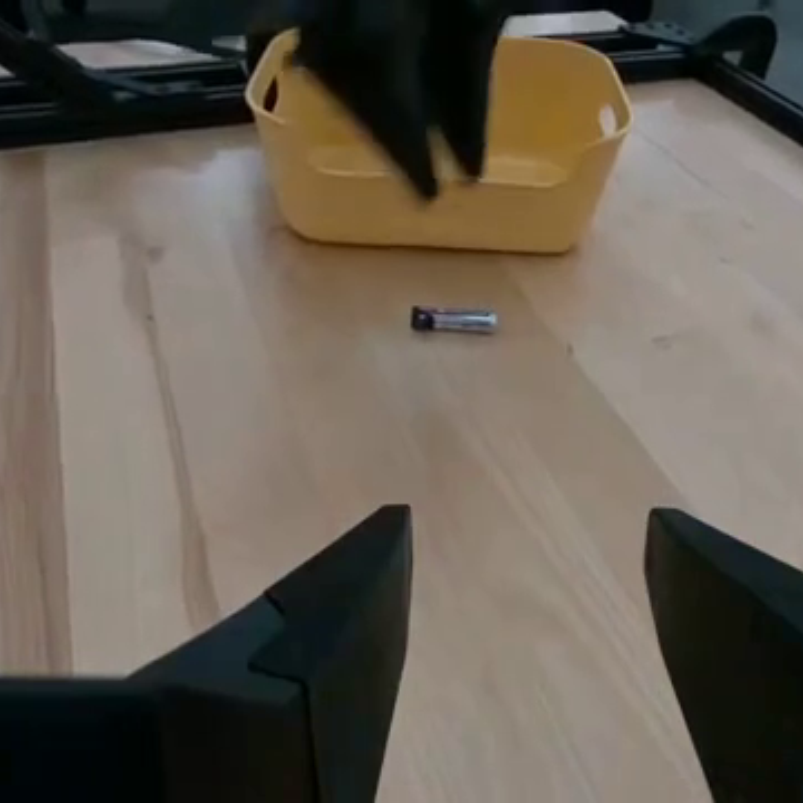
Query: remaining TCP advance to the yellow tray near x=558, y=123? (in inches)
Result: Approximately 15.8in.
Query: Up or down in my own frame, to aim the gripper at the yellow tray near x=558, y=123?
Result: You'd move up.
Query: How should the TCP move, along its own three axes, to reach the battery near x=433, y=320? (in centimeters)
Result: Move the gripper 2.7cm left, 3.1cm down and 25.9cm forward.
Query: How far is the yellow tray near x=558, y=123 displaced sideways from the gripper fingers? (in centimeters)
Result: I'd say 4.8cm right.
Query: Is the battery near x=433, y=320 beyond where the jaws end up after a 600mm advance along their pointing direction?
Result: Nope.
